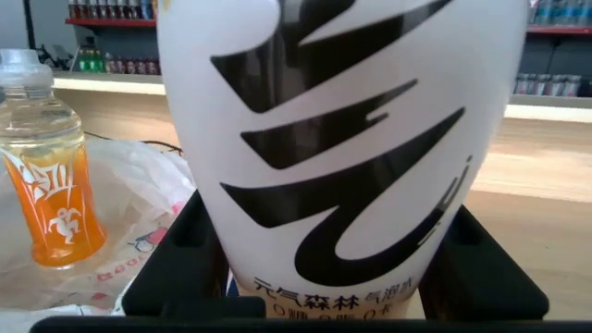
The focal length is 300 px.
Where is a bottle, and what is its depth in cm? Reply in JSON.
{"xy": [42, 134], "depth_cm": 27.9}
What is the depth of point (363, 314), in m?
0.077
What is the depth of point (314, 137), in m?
0.049
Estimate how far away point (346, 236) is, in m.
0.061
